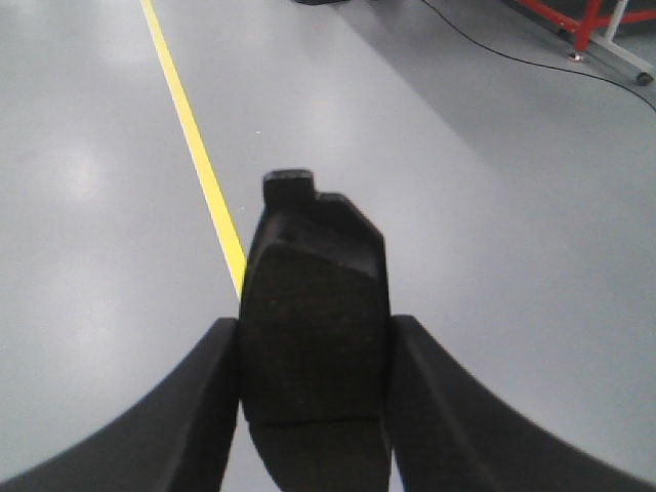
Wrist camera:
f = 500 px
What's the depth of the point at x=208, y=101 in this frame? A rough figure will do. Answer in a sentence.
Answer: That's 2.2 m.
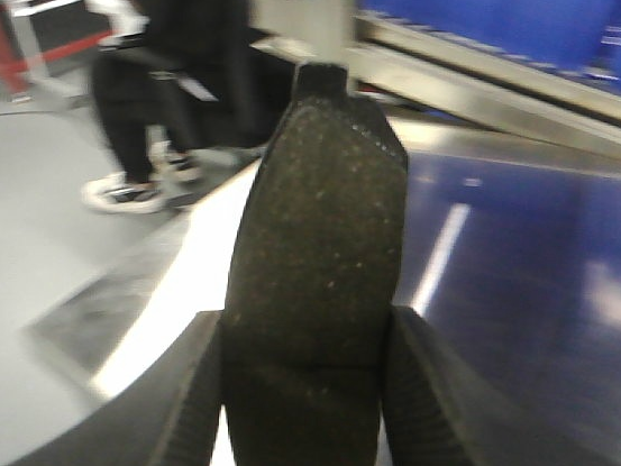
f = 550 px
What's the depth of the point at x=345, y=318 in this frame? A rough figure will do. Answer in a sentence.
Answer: That's 0.1 m.
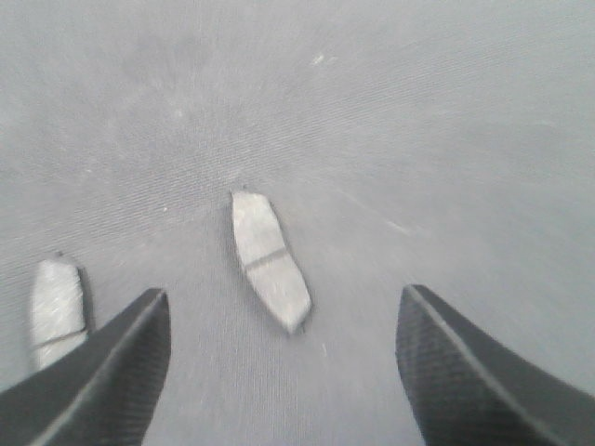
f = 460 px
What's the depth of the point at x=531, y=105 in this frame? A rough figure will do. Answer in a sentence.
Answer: That's 0.4 m.
